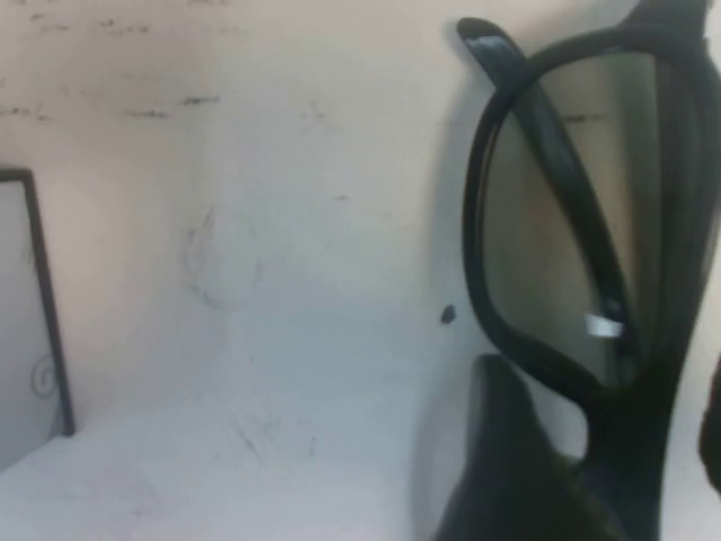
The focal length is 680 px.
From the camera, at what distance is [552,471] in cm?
8.1

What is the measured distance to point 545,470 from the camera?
0.266ft

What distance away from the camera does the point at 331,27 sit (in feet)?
0.432

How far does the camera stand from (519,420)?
0.092 metres

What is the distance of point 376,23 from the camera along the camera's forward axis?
0.130m
